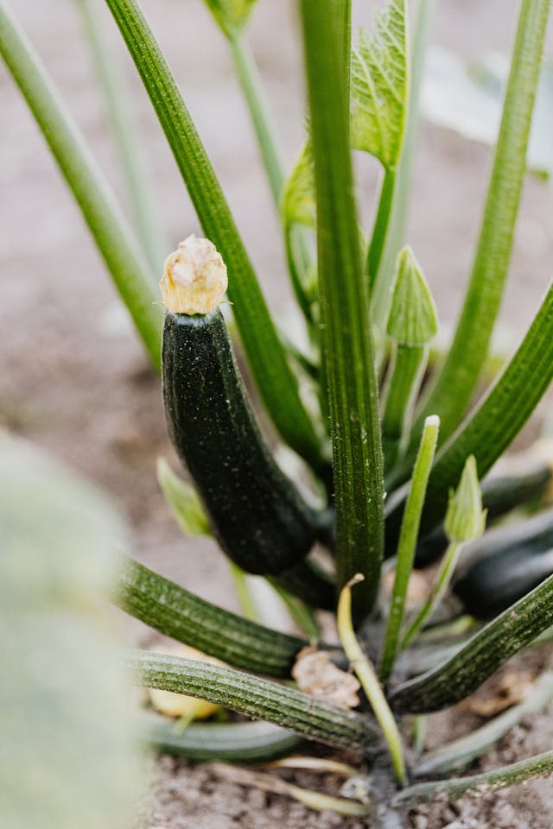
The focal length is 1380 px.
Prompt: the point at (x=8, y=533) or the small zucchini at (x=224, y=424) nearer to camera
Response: the point at (x=8, y=533)

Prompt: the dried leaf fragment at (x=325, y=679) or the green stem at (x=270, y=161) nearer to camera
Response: the dried leaf fragment

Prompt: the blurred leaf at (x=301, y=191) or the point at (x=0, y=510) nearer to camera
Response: the point at (x=0, y=510)

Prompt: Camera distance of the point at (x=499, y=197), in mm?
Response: around 678 mm

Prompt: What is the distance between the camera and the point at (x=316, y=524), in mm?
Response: around 712 mm

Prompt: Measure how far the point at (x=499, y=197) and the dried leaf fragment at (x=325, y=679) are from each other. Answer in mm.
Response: around 249 mm

